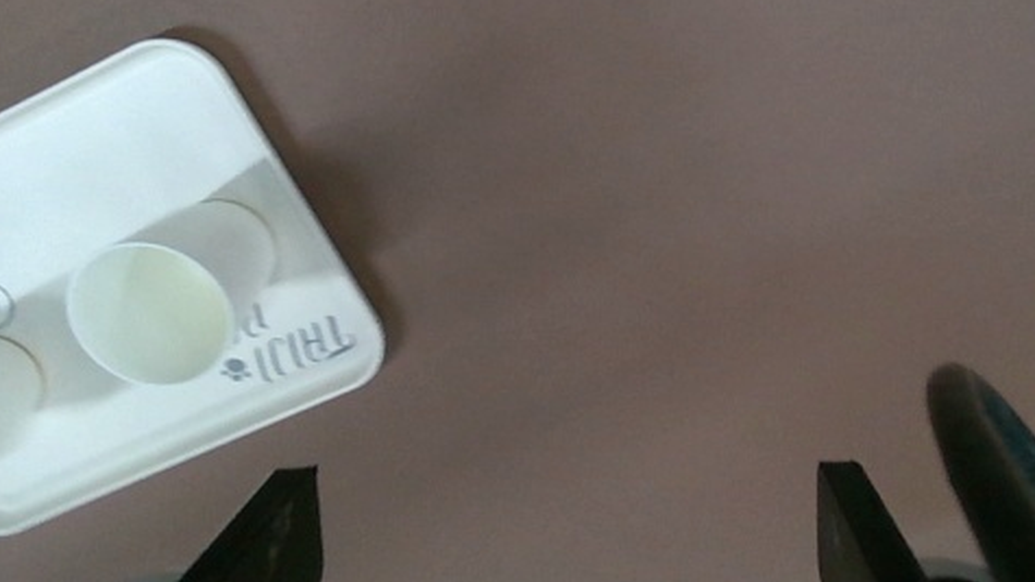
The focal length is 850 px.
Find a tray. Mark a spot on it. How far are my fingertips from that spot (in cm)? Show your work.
Where the fingertips would meet: pixel (568, 476), depth ≈ 16.4 cm
Tray: pixel (147, 134), depth ≈ 44.4 cm
Forward = object depth − fingertip depth = 44.4 − 16.4 = 28.0 cm
Right of the fingertips ≈ -24.2 cm
Down from the fingertips ≈ -7.8 cm
Total distance = √(forward² + right² + down²) = √(28.0² + (-24.2)² + (-7.8)²) = 37.8 cm
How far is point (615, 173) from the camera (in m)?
0.46
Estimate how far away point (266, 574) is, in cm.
12.6
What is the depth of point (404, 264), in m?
0.47
